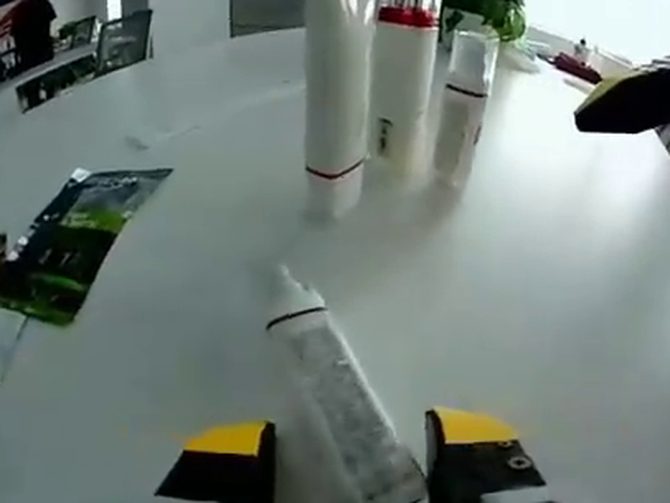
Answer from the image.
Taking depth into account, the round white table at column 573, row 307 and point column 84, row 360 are 27 cm apart.
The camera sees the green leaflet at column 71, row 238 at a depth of 20 cm.
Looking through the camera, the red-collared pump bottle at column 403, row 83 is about 23 cm away.
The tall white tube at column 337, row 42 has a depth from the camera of 15 cm.
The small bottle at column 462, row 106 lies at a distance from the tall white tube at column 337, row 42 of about 10 cm.
